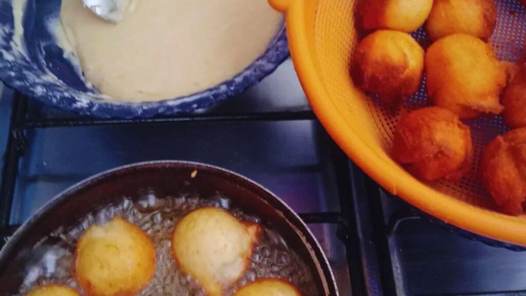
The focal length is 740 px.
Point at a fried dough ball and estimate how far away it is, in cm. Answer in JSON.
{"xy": [464, 76], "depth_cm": 48.4}
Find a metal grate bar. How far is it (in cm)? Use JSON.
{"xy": [173, 121], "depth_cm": 53.8}
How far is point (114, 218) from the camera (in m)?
0.48
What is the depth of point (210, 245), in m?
0.47
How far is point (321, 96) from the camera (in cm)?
45.3
